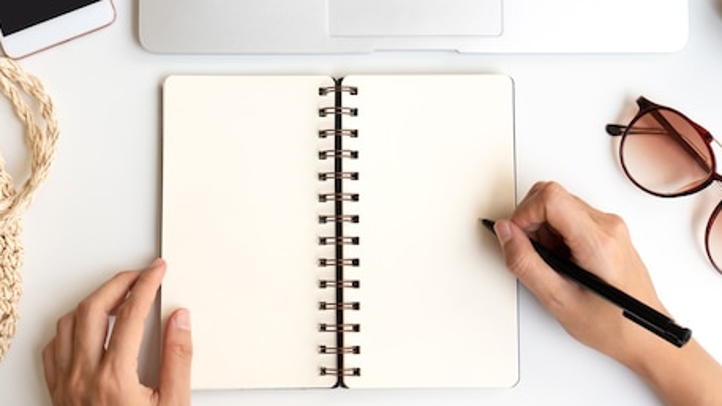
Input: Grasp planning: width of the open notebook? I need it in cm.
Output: 22.2
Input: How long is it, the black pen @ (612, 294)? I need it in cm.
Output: 13.3
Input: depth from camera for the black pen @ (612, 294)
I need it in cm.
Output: 67.5
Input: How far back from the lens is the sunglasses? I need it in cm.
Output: 72.6
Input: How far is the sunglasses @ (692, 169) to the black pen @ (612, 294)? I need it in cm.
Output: 10.6
